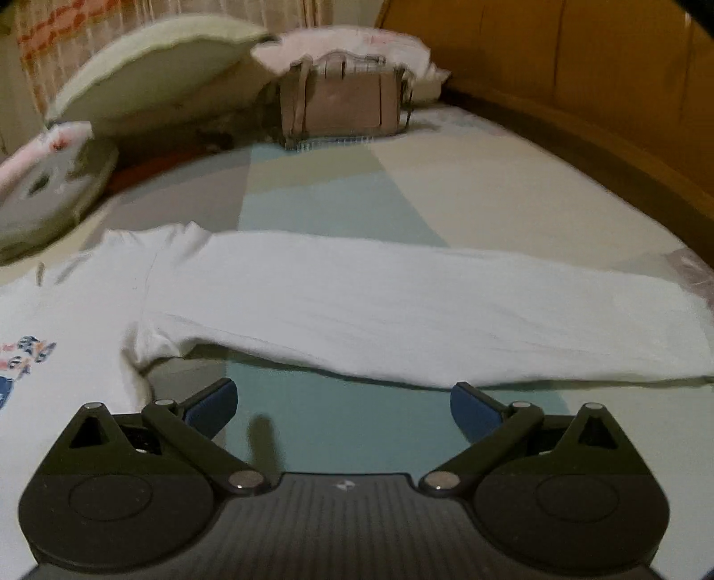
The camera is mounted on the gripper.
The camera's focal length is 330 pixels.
Prompt: How much distance lies between pixel (526, 234) and pixel (439, 296), point to point (mm)? Answer in JSON.
Response: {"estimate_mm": 136}

Prompt: Distance from camera to pixel (66, 300): does it exceed 400 millimetres? Answer in JSON.
Response: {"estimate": false}

Prompt: i need the depth for pixel (526, 234)
Answer in mm. Answer in JSON.
Response: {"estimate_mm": 265}

Prompt: Pixel (205, 453) or pixel (501, 414): which one is nearer the camera? Answer in JSON.
Response: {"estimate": "pixel (205, 453)"}

Prompt: Is the gap between the camera and pixel (195, 276) smaller than 100 millimetres? Answer in JSON.
Response: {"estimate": false}

Prompt: How long would a straight line from pixel (501, 414) to pixel (205, 453) be (mm)? Answer in JSON.
Response: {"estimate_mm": 83}

